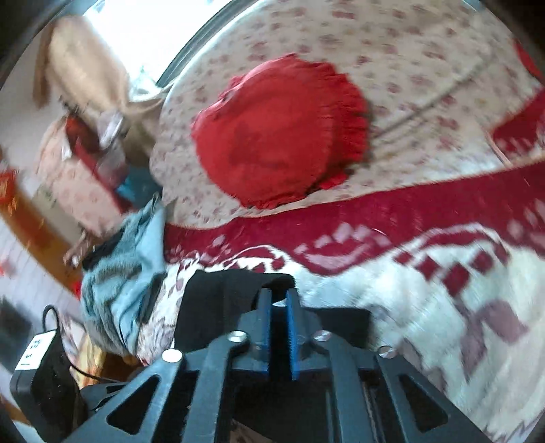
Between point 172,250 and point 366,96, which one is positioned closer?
point 366,96

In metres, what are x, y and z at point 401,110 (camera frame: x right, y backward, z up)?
(0.244, -0.291, 0.251)

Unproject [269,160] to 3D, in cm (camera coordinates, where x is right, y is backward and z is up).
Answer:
(-0.9, -39.7, 16.2)

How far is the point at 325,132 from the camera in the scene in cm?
33.1

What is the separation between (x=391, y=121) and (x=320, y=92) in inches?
5.94

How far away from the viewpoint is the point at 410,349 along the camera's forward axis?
0.120 metres

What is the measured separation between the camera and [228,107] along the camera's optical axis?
0.360m

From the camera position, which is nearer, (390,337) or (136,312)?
(390,337)

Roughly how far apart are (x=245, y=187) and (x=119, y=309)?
1.632 ft

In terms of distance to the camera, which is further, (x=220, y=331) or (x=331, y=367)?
(x=220, y=331)

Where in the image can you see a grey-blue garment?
(125, 273)

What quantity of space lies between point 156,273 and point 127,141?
110.3 centimetres

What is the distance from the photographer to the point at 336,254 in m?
0.231

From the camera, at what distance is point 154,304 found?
464 mm

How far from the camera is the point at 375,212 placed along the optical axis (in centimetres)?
23.1

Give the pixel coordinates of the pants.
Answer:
(217,307)

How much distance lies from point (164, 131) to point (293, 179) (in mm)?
667

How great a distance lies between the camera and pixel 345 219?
260 mm

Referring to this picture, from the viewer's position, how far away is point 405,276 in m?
0.160
